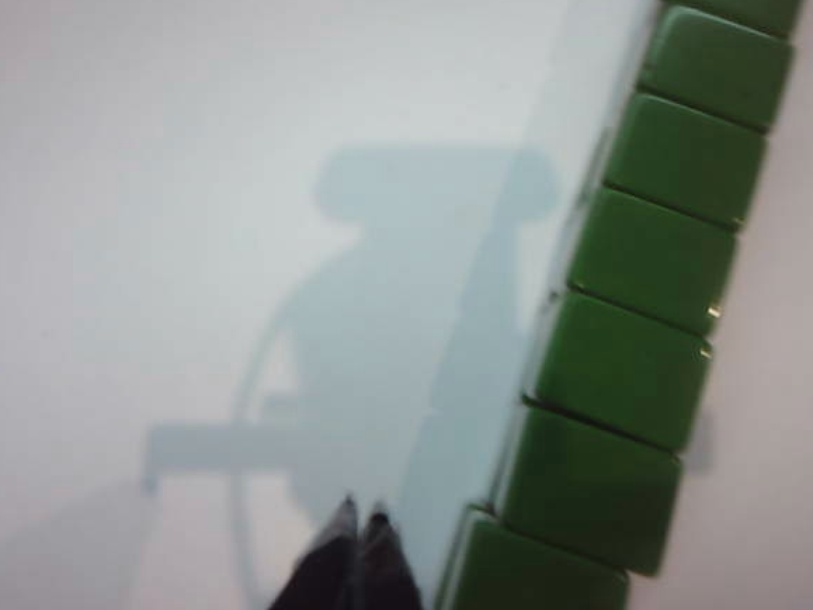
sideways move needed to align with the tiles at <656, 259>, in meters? I'd say 0.077 m right.
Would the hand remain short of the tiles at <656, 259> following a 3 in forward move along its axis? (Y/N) Y.
